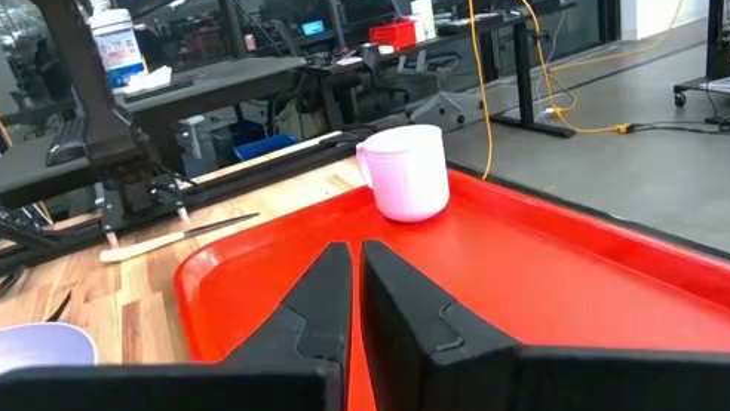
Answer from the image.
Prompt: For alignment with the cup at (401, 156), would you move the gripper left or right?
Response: right

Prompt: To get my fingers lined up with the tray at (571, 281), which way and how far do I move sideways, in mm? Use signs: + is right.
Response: 202

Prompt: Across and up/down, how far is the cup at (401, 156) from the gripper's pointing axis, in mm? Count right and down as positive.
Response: [88, 100]

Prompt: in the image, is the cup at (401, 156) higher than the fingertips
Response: yes

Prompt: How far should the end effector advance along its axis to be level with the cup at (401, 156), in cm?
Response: 38.4

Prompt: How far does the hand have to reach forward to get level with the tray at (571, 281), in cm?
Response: 23.5

